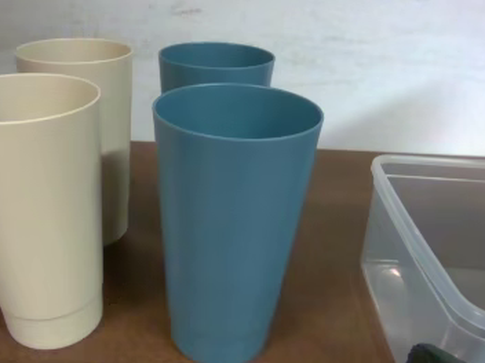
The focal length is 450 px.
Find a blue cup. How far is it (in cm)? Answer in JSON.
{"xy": [245, 124], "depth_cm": 28.0}
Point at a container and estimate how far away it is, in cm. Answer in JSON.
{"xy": [455, 205], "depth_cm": 36.4}
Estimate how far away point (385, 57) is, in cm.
55.6
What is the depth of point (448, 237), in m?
0.379
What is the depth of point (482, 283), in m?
0.375
